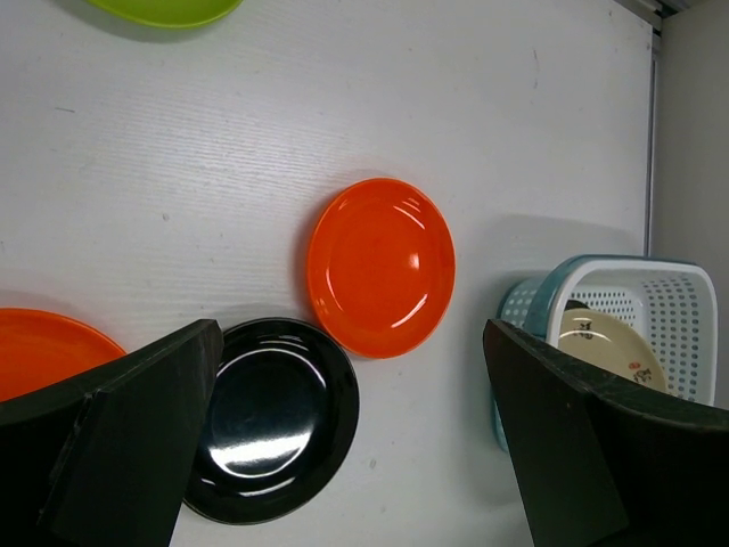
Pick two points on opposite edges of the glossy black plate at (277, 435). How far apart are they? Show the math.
Real size ≈ 14.9 cm
Opposite edges: (255, 522), (304, 323)
Apparent size = √((304 − 255)² + (522 − 323)²) = 205 px
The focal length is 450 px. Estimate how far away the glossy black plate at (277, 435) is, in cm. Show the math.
Distance = focal length × real size ÷ apparent size = 450 × 14.9 ÷ 205 = 32.7 cm
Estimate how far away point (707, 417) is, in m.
0.067
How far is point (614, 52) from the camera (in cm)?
58.5
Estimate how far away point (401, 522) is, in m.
0.415
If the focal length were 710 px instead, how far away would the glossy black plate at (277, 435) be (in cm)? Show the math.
Distance = focal length × real size ÷ apparent size = 710 × 14.9 ÷ 205 = 51.6 cm
